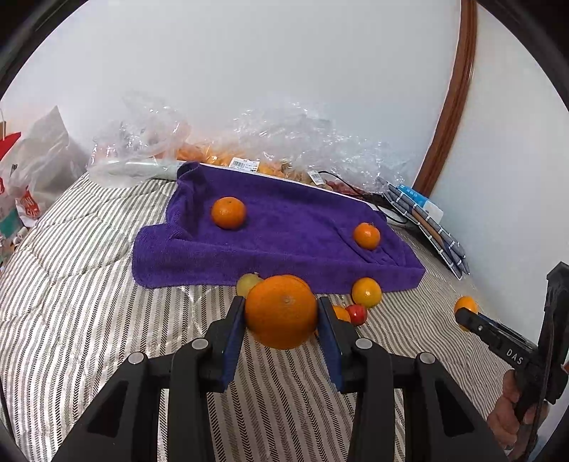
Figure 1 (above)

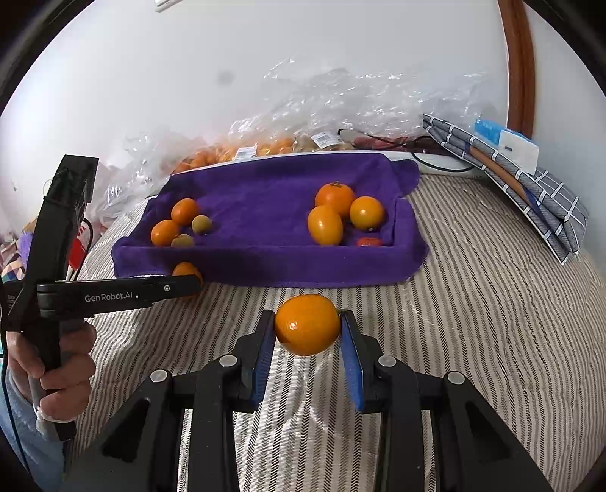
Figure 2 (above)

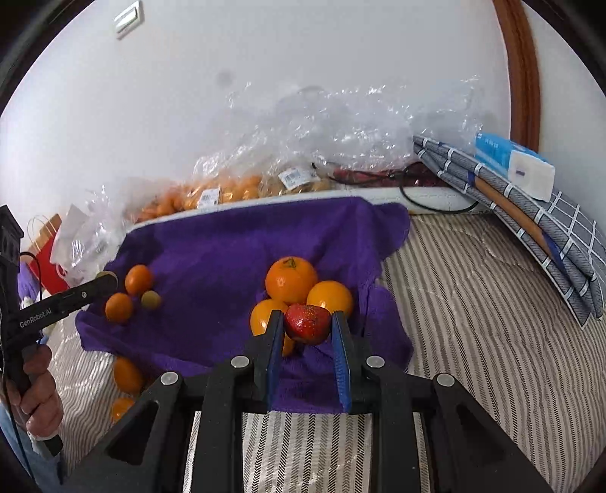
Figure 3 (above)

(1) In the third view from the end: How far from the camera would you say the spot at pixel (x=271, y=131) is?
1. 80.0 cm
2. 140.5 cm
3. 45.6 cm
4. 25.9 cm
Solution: 3
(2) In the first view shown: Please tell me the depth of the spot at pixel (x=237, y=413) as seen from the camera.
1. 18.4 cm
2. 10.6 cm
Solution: 2
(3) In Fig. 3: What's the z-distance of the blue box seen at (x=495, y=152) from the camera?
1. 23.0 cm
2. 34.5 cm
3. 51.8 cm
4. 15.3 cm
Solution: 1
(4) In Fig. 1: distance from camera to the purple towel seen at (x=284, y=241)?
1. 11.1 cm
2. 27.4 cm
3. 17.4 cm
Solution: 2
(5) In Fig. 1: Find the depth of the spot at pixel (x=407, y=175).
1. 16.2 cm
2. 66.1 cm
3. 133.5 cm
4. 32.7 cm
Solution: 2
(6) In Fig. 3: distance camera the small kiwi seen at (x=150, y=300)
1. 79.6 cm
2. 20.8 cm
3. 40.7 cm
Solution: 2
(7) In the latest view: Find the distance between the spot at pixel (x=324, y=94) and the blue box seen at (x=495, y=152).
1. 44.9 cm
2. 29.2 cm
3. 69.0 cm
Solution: 2
